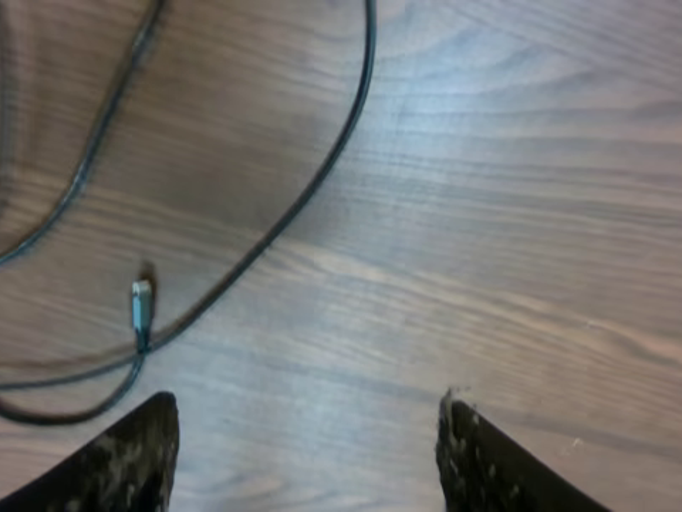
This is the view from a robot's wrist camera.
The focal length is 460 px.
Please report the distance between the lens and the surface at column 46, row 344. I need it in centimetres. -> 24.9
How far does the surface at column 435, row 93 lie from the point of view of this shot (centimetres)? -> 22.3
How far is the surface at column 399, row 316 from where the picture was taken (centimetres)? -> 26.3
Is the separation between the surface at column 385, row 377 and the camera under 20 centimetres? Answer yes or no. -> no
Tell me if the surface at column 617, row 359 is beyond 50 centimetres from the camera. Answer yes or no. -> no
